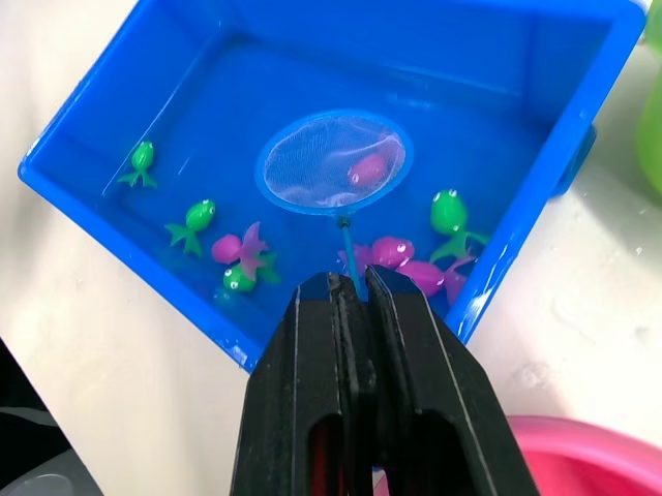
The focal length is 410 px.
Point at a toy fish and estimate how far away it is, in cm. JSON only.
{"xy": [449, 216], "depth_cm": 20.0}
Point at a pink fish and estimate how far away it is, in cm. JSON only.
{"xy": [229, 250], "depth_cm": 24.0}
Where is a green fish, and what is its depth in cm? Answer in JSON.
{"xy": [201, 214], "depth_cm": 25.7}
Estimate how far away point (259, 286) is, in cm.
23.4
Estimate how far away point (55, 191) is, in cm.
23.4
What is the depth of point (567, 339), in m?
0.184
